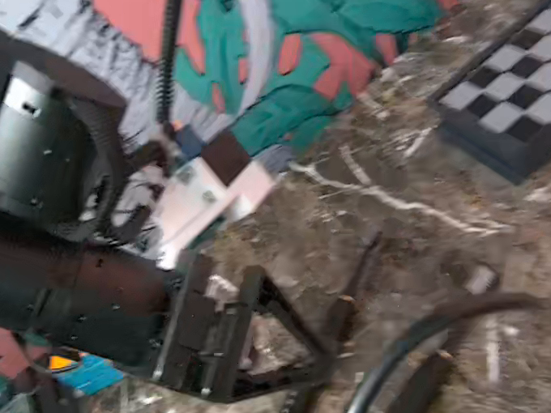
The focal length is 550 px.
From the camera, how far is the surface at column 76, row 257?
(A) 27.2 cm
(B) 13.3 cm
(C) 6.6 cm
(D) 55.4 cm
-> (A)
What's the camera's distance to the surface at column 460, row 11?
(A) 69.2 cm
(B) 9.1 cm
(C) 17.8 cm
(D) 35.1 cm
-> (A)
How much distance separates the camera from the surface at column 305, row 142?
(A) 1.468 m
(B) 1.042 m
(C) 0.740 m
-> (C)
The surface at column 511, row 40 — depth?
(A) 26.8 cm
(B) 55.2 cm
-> (B)
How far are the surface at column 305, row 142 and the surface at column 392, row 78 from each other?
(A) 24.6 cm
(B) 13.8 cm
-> (B)
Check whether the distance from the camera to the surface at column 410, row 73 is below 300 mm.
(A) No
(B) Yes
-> (A)
